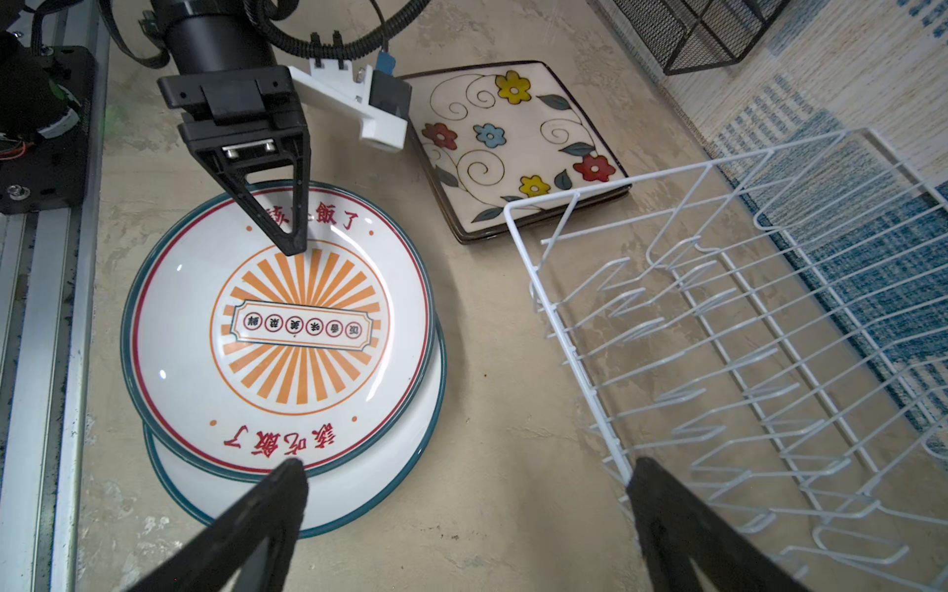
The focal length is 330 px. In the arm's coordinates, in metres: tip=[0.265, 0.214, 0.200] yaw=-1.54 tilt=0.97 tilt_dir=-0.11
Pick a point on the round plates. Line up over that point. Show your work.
Round plates: at (287, 328)
Where the gripper would land: (422, 485)
Offset right in the picture ≈ -0.118 m
Offset up in the picture ≈ 0.105 m
Picture right, in the arm's axes = (cos(yaw), sin(yaw)) = (cos(-1.54), sin(-1.54)) = (0.031, -1.000)
Picture up, in the arm's axes = (-sin(yaw), cos(yaw)) = (1.000, 0.031)
Move = offset right * picture right + offset up * picture up = -0.118 * (0.031, -1.000) + 0.105 * (1.000, 0.031) = (0.101, 0.121) m
New position = tip + move = (0.265, 0.214) + (0.101, 0.121) = (0.366, 0.335) m
Length of the move = sqrt(0.101^2 + 0.121^2) = 0.158 m
Lined up to begin with (within 0.02 m)? 0.158 >= 0.02, so no
